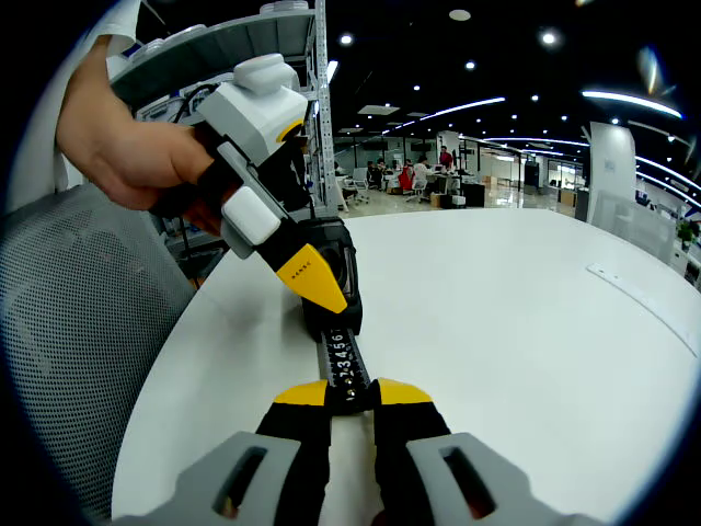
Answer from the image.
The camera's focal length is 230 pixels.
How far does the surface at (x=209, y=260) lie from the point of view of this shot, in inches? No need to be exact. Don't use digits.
Forty-nine inches
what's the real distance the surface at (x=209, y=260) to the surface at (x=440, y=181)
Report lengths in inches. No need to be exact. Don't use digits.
One hundred sixty-nine inches
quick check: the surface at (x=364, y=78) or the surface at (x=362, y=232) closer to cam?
The surface at (x=362, y=232)
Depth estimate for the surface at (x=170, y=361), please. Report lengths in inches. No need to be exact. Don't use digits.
Six inches
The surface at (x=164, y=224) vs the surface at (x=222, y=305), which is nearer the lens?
The surface at (x=222, y=305)
